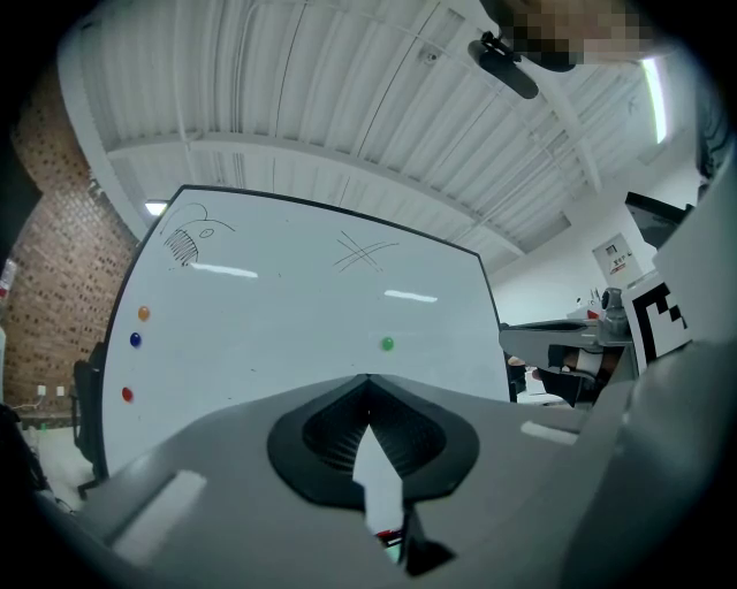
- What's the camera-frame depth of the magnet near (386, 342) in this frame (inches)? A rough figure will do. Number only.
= 16
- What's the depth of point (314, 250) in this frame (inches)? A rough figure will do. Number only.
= 17
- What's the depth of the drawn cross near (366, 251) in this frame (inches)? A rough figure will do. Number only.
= 19
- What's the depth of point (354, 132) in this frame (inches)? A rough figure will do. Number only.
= 51
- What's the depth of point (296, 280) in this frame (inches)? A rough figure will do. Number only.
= 15
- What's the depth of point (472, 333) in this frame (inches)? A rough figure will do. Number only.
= 21
